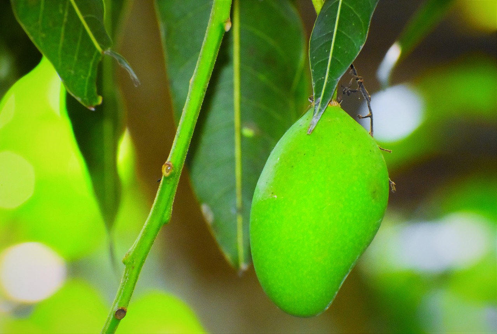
The actual length of the unripe mango at pixel x=315, y=210 is close to 3.8 inches.
In this image, the depth of the unripe mango at pixel x=315, y=210 is roughly 11.6 inches.
Edge to edge, the unripe mango at pixel x=315, y=210 spans 2.3 inches.
